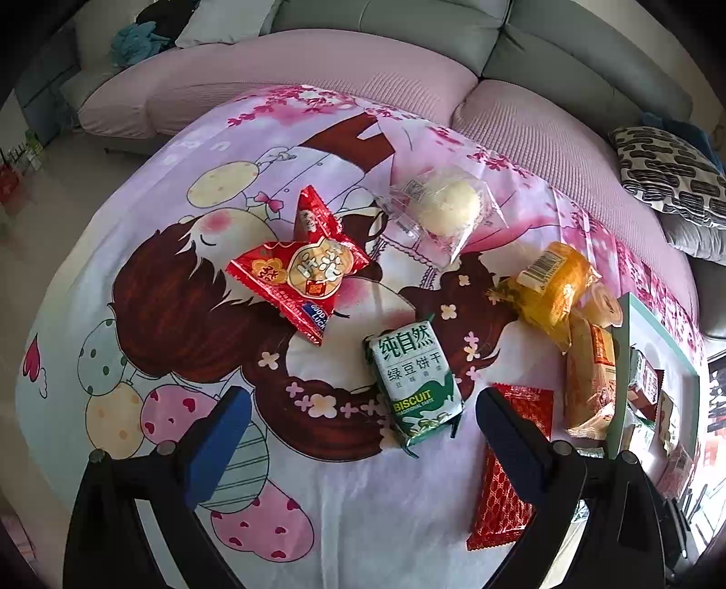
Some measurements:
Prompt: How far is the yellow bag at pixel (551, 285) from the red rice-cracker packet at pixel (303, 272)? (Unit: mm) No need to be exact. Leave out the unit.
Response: 164

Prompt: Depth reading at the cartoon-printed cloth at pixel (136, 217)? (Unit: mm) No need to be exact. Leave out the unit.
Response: 184

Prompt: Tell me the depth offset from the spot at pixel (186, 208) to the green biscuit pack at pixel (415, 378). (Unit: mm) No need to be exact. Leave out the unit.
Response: -43

